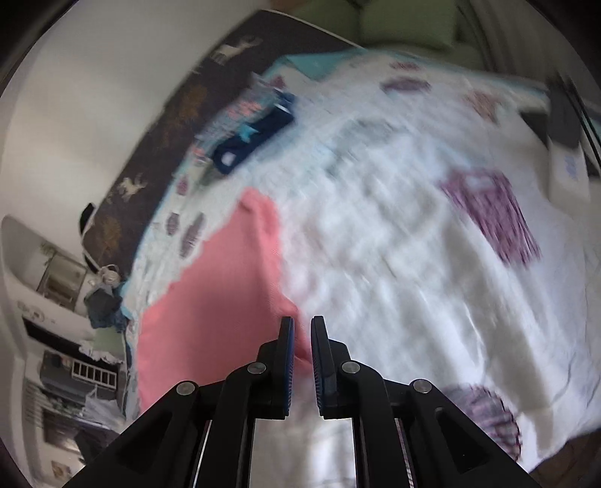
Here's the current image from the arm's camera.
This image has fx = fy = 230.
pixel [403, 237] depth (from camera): 12.8 cm
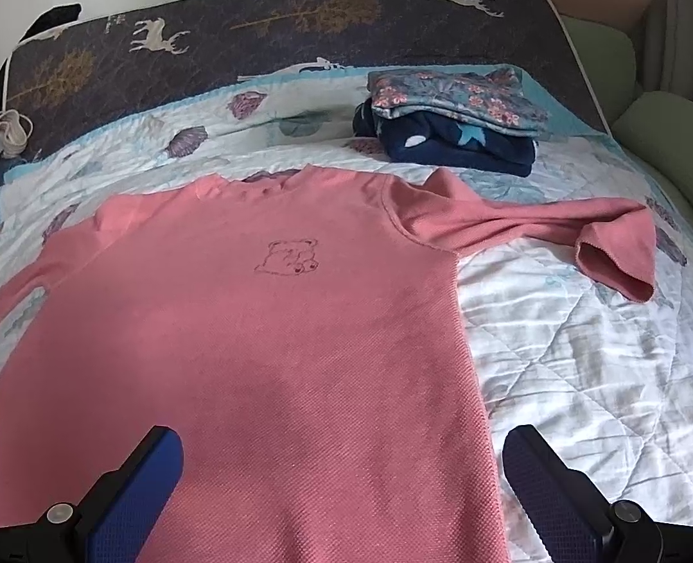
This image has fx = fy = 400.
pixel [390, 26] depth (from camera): 86.5 cm
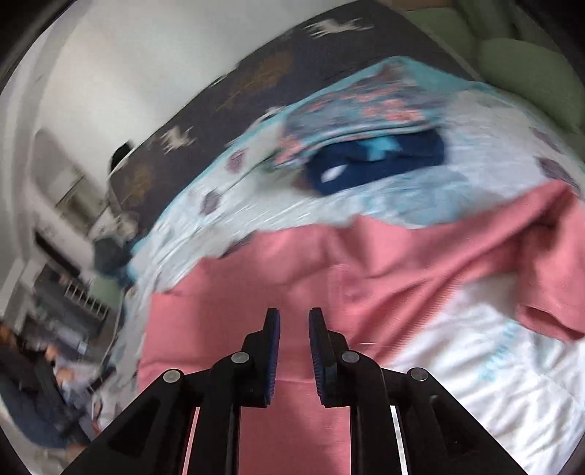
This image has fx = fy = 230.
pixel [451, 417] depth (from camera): 4.2 cm
